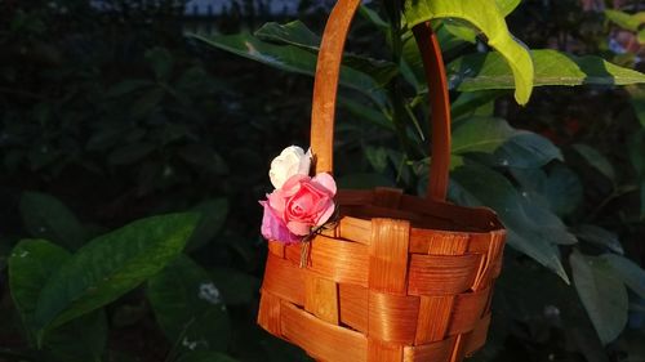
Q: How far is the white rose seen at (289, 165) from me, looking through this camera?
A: 0.424 m
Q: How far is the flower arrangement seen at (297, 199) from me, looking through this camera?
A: 0.416 m
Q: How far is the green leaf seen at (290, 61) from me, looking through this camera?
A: 0.548 m
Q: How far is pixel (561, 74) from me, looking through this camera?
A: 0.467 m
